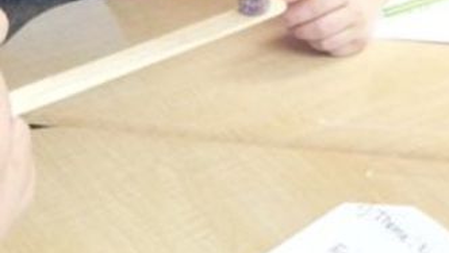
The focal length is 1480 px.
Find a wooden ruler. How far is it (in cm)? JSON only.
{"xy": [133, 58], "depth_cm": 124.5}
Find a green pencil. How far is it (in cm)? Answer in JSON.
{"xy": [428, 0], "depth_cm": 136.9}
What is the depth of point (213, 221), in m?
1.09
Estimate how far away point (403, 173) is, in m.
1.13
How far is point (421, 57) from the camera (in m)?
1.28
